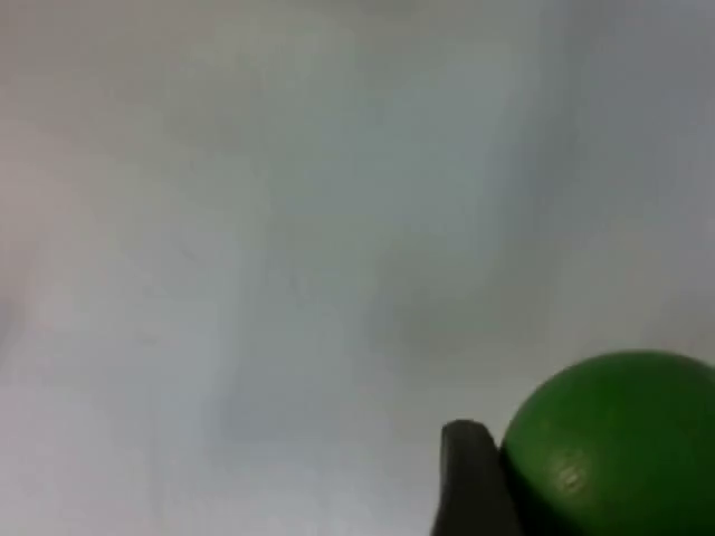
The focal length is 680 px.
Of the pair the spot at (x=372, y=86) and the green ball at pixel (x=609, y=448), the one farther out is the spot at (x=372, y=86).
The spot at (x=555, y=401) appears at a camera distance of 10.9 cm.
The spot at (x=482, y=89) appears at a camera distance of 16.8 cm.
Measured from the camera, the spot at (x=268, y=175) is 17.2 cm away.
From where the picture was taken, the spot at (x=379, y=175) is about 17.0 cm away.
The spot at (x=333, y=50) lies at roughly 17.0 cm from the camera.
The z-distance from the camera to the spot at (x=444, y=232) is 17.0 cm.
